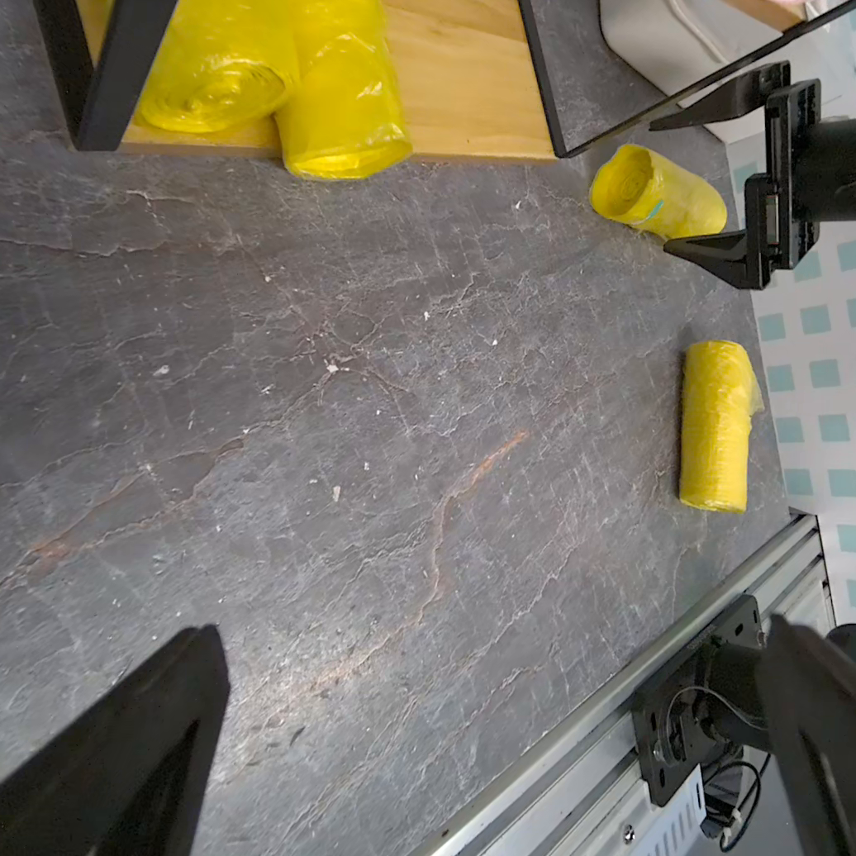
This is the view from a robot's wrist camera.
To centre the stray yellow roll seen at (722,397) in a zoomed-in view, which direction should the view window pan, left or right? Right.
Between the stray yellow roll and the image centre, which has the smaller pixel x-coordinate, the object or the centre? The centre.
